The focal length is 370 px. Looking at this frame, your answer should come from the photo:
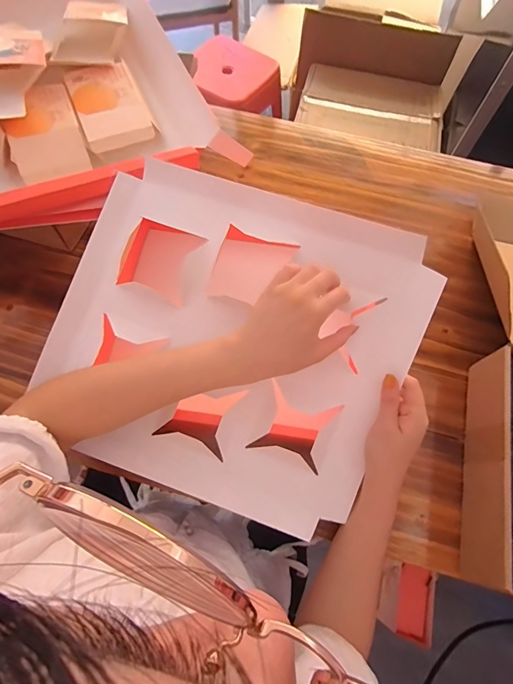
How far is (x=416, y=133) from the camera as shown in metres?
1.116

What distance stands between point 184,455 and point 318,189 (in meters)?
0.496

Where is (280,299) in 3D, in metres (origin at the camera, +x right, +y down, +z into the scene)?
(0.022, -0.039, 0.332)

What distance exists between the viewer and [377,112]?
1.180 metres

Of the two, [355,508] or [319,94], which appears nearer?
[355,508]

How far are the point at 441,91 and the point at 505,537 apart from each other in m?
1.424

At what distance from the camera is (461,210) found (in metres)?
0.622

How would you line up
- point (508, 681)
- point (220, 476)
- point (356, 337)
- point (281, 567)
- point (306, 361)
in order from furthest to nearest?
point (508, 681) > point (281, 567) > point (220, 476) > point (356, 337) > point (306, 361)

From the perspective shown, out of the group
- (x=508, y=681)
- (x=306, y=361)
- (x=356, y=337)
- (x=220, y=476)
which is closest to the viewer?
(x=306, y=361)

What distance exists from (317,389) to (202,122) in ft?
1.325

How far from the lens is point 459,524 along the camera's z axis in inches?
17.25

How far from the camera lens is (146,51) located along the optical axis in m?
0.567

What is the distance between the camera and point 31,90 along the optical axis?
484 millimetres

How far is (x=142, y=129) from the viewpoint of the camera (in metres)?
0.476

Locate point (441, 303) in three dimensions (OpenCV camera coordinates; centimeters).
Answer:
(28.2, -5.9, 55.9)

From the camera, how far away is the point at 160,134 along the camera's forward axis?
19.55 inches

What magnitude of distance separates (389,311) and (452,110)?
1207 mm

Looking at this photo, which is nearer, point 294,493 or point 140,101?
point 294,493

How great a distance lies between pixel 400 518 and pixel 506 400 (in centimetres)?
18.5

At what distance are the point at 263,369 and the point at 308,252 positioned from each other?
0.147 metres

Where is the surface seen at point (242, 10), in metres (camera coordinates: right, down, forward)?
(-0.081, -1.878, 2.080)

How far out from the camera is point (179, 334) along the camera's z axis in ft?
1.396

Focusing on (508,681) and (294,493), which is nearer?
(294,493)
